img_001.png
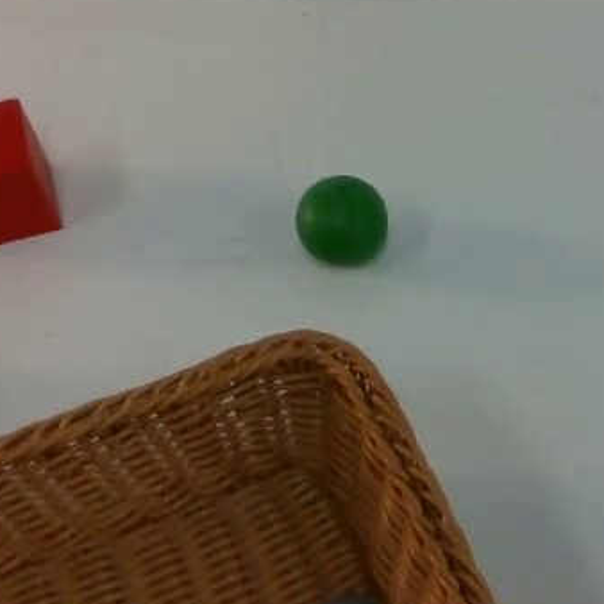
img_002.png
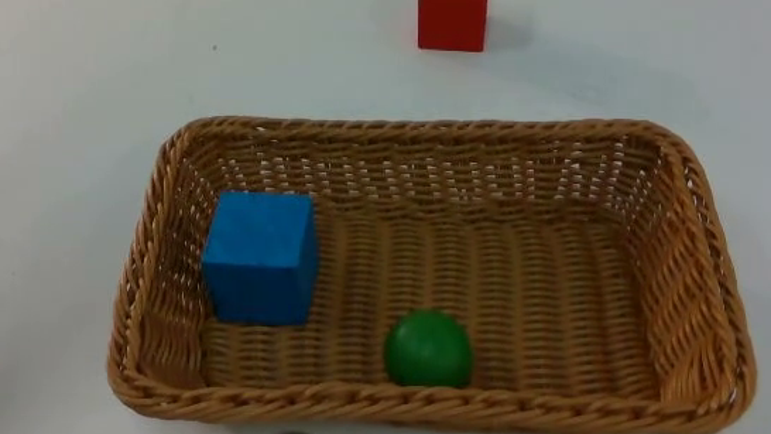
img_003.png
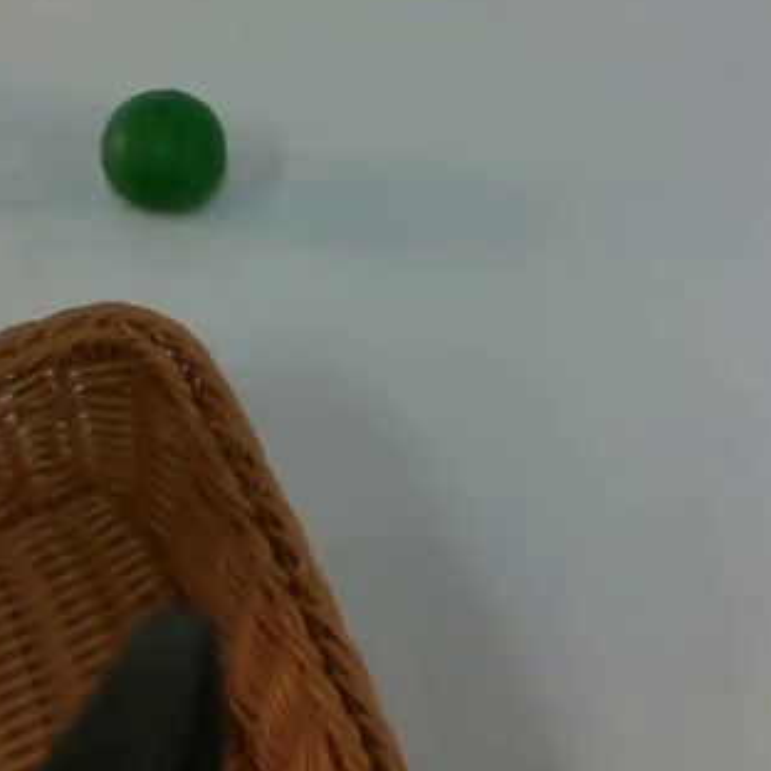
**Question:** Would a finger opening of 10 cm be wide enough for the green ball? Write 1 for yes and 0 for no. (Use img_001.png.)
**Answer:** 1

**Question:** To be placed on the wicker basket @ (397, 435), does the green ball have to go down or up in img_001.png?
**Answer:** down

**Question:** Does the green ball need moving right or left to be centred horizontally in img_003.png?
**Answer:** right

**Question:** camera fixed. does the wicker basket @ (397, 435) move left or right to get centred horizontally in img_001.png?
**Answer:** left

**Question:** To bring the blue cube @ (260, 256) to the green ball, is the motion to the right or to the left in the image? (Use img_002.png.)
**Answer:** right

